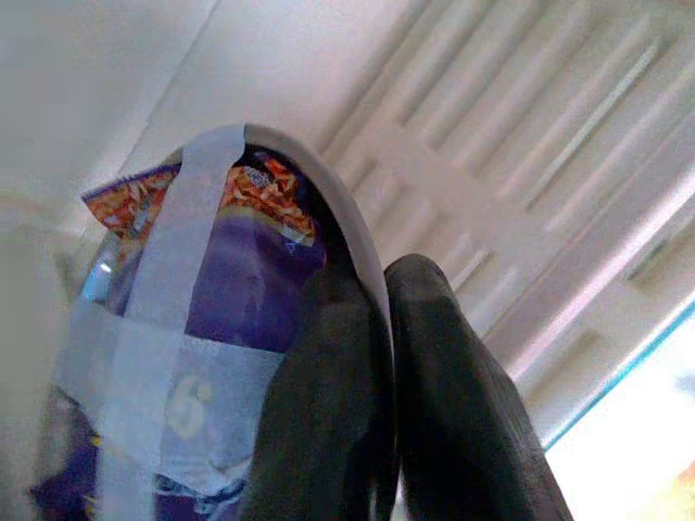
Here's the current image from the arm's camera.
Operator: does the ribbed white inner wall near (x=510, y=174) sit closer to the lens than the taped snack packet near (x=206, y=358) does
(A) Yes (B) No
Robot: B
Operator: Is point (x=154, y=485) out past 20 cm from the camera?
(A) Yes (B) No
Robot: B
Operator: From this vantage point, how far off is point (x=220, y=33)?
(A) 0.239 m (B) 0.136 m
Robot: A
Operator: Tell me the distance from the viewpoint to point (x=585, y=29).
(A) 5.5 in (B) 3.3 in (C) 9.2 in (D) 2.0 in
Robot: C
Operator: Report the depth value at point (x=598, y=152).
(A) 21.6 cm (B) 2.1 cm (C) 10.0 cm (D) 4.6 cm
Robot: A
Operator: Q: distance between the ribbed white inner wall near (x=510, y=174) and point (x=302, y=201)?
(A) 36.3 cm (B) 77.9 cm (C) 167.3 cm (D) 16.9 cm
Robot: D
